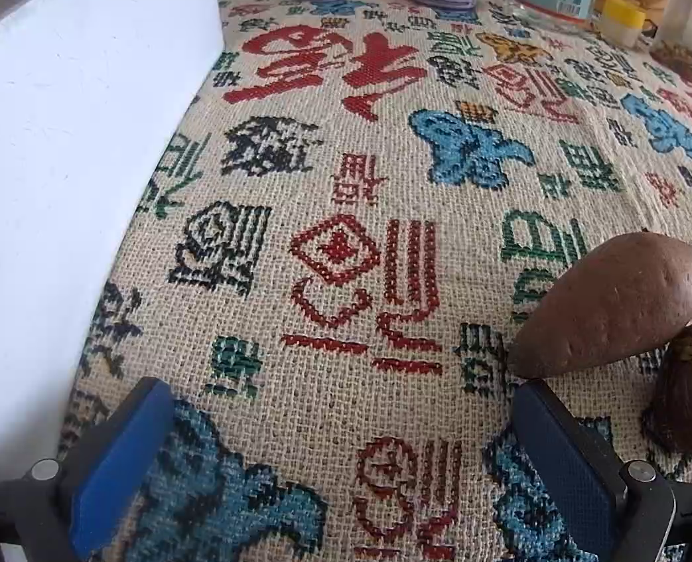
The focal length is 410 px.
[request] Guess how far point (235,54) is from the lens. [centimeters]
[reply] about 24.0 centimeters
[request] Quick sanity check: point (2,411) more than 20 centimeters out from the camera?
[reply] no
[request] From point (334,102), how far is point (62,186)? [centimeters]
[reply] about 14.2 centimeters
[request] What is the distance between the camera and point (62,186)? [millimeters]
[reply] about 104 millimeters
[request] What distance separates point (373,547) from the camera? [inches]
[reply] about 3.6 inches
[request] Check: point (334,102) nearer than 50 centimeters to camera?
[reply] yes
